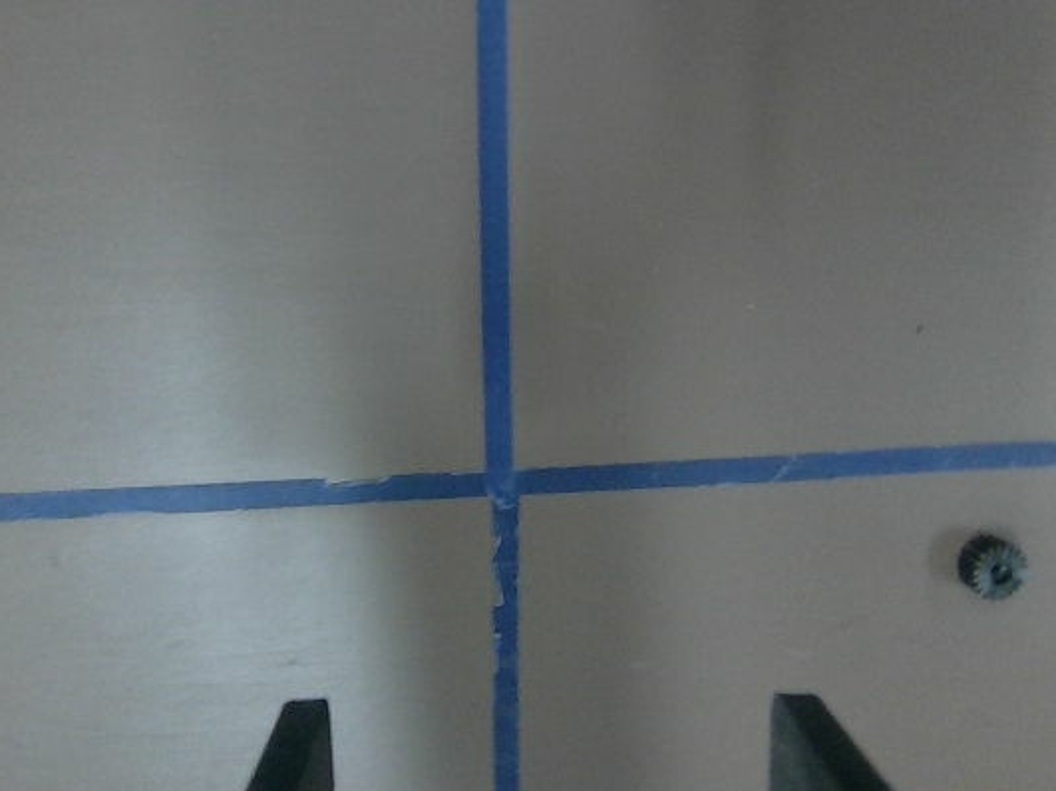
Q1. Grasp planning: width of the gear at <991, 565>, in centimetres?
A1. About 2.4 centimetres.

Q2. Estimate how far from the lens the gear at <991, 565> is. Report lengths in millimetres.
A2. About 323 millimetres.

